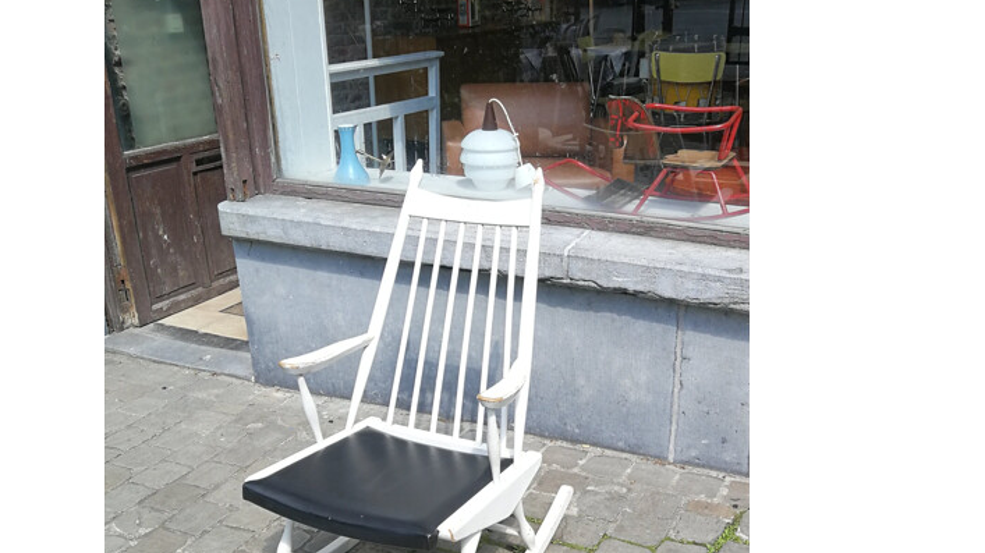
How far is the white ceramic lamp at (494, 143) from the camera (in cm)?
377.5
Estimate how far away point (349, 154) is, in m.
4.18
